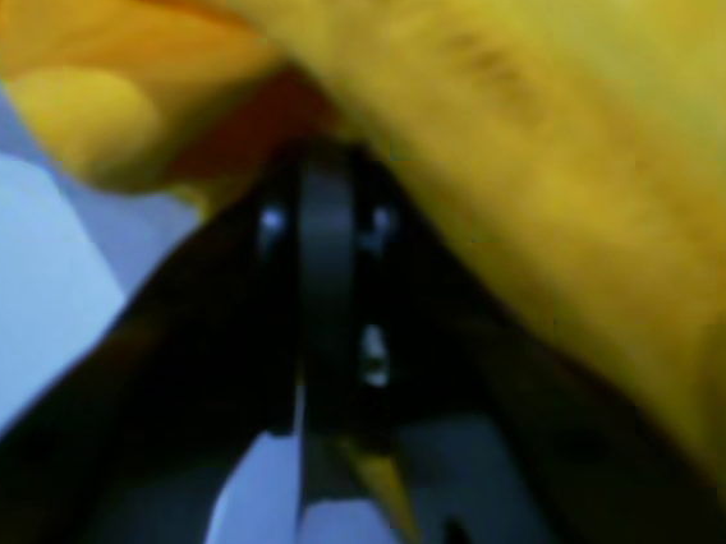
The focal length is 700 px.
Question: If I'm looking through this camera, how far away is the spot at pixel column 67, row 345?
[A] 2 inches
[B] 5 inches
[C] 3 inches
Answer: B

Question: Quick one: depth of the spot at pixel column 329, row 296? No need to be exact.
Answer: 4 inches.

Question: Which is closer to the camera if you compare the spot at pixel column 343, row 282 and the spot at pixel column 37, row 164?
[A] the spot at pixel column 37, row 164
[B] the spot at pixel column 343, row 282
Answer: B

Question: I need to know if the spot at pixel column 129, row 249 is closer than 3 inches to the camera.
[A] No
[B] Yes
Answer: A

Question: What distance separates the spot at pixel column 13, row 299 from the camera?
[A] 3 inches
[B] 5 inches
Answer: B

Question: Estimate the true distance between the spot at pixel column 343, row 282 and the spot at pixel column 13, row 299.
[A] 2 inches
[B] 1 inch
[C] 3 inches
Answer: C

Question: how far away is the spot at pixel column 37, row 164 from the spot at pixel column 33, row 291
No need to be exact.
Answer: 1 inch.

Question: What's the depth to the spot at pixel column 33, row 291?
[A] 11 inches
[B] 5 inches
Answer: B

